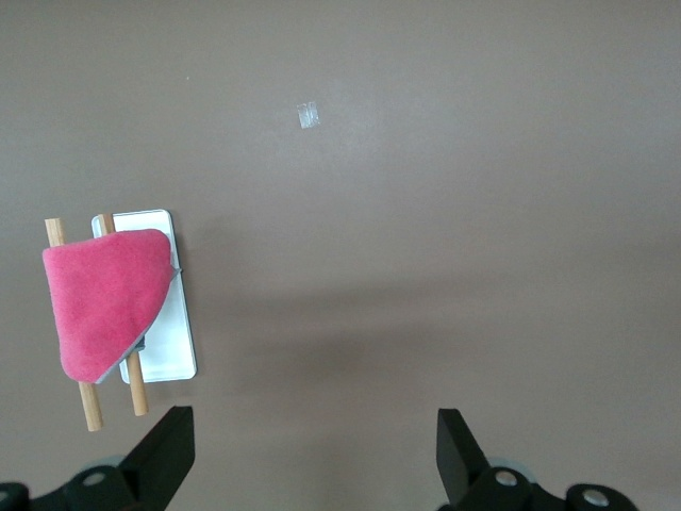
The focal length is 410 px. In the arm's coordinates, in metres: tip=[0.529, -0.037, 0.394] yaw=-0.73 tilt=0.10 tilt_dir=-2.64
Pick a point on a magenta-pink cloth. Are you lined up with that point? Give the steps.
Magenta-pink cloth: at (110, 281)
Spot straight below the gripper: (345, 252)
Offset right in the image ≈ -0.263 m
Offset up in the image ≈ -0.010 m
Image right, in the arm's axes = (cos(yaw), sin(yaw)) = (cos(-0.73), sin(-0.73)) = (0.745, -0.667)
Image up, in the arm's axes = (-sin(yaw), cos(yaw)) = (0.667, 0.745)
Move = offset right × image right + offset up × image up = -0.263 × (0.745, -0.667) + (-0.010) × (0.667, 0.745) = (-0.203, 0.168) m
New position = tip + move = (0.529, -0.037) + (-0.203, 0.168) = (0.326, 0.131) m
Length of the move = √((-0.203)² + 0.168²) = 0.264 m
Lined up (within 0.02 m)? 0.264 ≥ 0.02, so no
